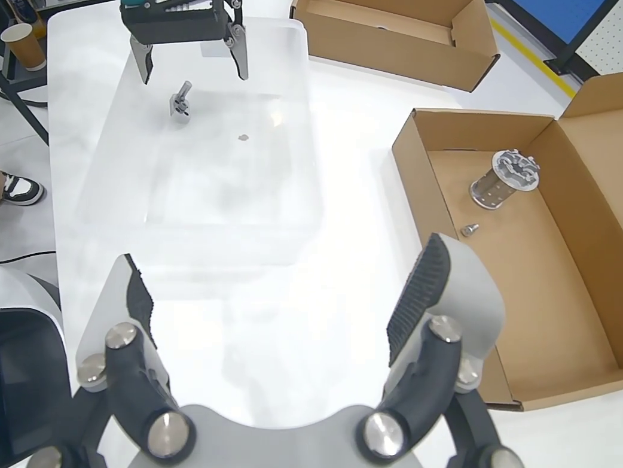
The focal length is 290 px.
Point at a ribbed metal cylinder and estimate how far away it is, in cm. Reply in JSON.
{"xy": [505, 179], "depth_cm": 31.7}
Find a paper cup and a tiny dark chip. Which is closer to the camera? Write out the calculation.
Paper cup: pixel (27, 46), depth ≈ 67.2 cm
Tiny dark chip: pixel (243, 137), depth ≈ 38.2 cm
Comparison: 38.2 < 67.2
Closer: tiny dark chip
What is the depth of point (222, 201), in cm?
33.6
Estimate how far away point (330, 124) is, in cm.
41.3
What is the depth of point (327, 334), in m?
0.284
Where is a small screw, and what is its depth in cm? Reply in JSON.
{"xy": [470, 229], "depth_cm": 33.6}
